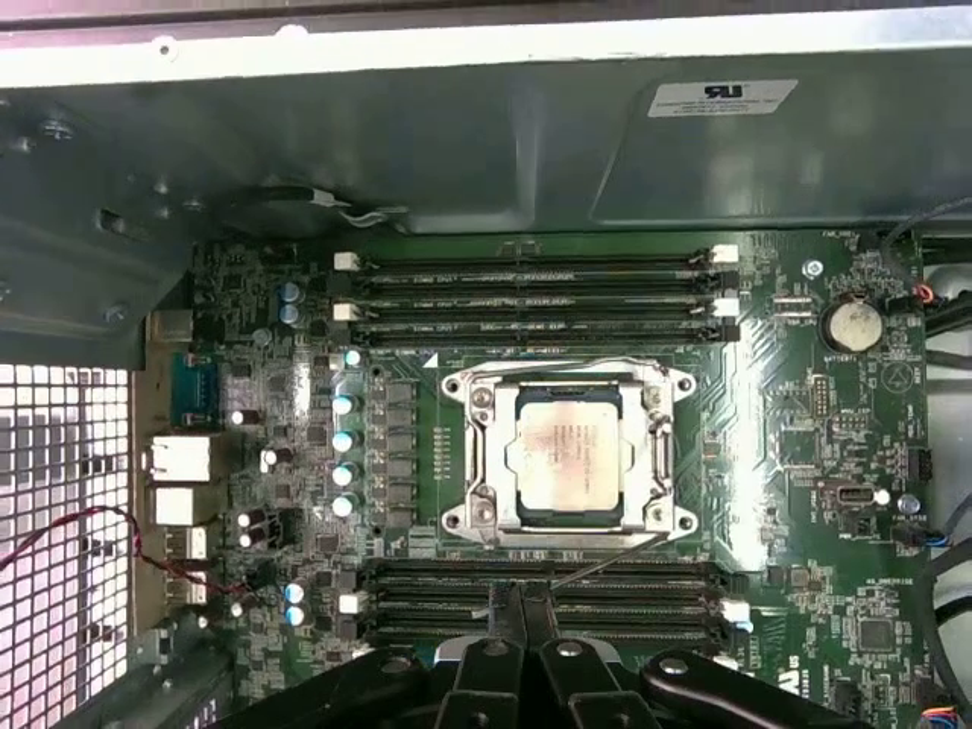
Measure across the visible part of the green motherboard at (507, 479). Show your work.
Physical span ≈ 28.8 cm
Opposite edges: (231, 479), (927, 479)
Span in the image = 927 - 231 = 696 px
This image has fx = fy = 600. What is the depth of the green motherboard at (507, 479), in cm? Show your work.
Distance = focal length · physical span / span in the image = 600 · 28.8 / 696 = 24.8 cm
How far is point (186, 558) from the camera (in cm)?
24.3
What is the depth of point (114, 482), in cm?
22.1
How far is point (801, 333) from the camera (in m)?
0.24
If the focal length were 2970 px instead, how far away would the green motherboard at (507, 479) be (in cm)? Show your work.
Distance = focal length · physical span / span in the image = 2970 · 28.8 / 696 = 122.9 cm
